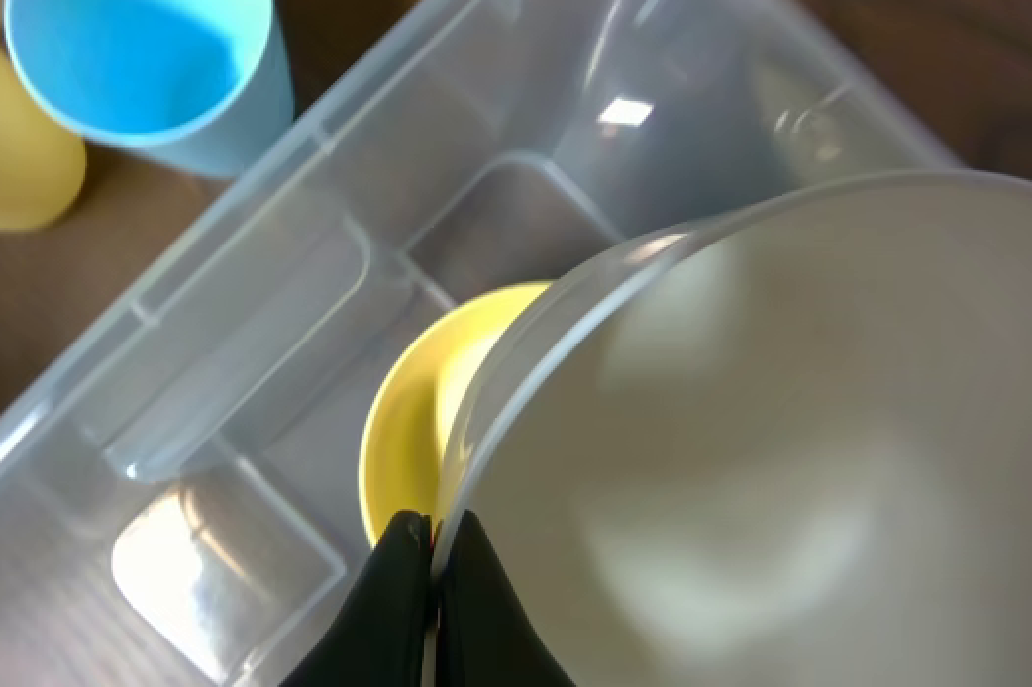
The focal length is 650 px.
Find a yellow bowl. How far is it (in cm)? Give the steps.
Location: (430, 373)
Endpoints: (366, 529), (486, 293)
Size in the image = √((486 - 366)² + (529 - 293)²) = 265 px
Actual size ≈ 8.5 cm
Depth = focal length · actual size / size in the image = 650 · 8.5 / 265 = 20.8 cm
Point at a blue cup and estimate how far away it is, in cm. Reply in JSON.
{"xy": [149, 60], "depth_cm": 22.9}
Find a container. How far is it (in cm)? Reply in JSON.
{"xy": [458, 175], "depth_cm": 26.1}
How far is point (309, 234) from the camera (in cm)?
15.6
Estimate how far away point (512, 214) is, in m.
0.262
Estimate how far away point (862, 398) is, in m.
0.138
